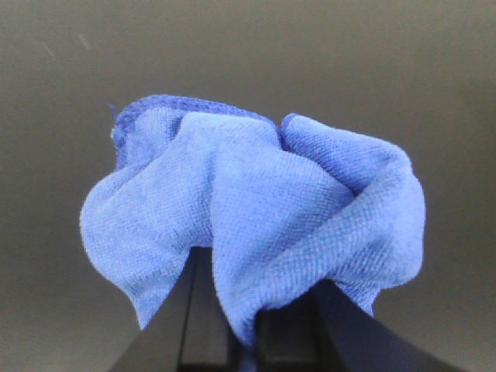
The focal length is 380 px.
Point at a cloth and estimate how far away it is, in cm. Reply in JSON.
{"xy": [304, 201], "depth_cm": 10.3}
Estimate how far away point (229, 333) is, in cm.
7.8
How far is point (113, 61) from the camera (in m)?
0.438
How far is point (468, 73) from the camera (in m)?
0.456
